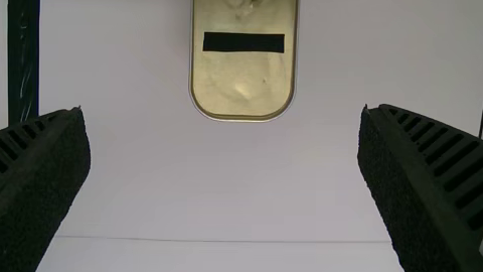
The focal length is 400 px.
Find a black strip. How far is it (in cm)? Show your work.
Position in the image: (216, 41)
Edges: (203, 41), (284, 43)
Apparent size = √((284 - 203)² + (43 - 41)²) = 81 px
Physical size ≈ 4.2 cm
Distance = focal length × physical size / apparent size = 400 × 4.2 / 81 = 20.7 cm
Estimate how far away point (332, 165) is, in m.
0.271
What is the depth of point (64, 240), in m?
0.256
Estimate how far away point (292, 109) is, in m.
0.262
